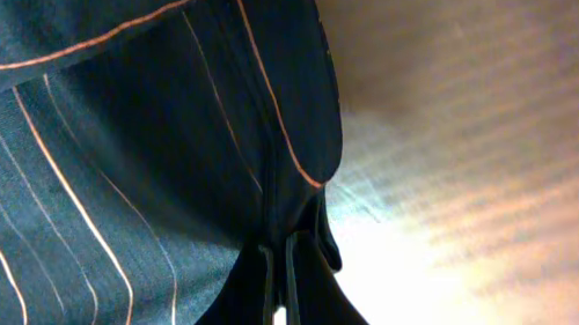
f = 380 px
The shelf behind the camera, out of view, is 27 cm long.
How far should the hand move laterally to line up with the spot located at (86, 141)? Round it. Tell me briefly. It's 4 centimetres to the left.
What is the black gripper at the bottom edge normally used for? Grasping and holding objects
Which vertical adjustment, up or down in the camera picture, aims the jaws straight at the spot located at (86, 141)? Tell me briefly. Go up.
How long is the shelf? The shelf is 27 cm long.
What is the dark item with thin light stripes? A piece of striped fabric
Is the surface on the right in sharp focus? No, the surface on the right is blurry.
